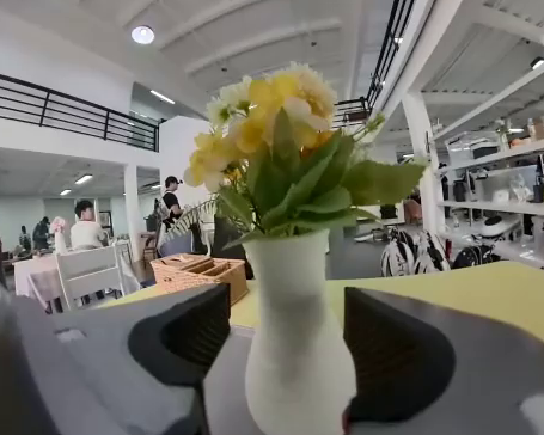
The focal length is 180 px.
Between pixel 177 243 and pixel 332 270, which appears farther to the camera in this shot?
pixel 332 270

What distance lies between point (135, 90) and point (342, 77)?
7.676 metres

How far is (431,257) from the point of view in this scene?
1.154 metres

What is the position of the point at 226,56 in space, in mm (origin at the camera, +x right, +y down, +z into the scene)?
(-1579, -5223, 4572)

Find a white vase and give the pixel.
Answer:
(298, 341)

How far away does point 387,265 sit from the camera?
62.77 inches

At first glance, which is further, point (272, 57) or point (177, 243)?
point (272, 57)

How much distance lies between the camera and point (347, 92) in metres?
5.920

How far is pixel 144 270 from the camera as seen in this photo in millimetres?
3048

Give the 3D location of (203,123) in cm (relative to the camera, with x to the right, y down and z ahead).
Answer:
(-162.4, -216.8, 378.8)

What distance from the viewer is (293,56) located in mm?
4771

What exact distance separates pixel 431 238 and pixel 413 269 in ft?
1.472

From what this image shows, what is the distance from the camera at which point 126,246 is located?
384.0 cm

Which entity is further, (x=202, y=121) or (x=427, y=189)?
(x=202, y=121)

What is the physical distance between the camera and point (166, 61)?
4.276m

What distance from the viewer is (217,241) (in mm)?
1635

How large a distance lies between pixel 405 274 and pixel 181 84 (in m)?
7.632

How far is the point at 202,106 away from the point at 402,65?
6.570m
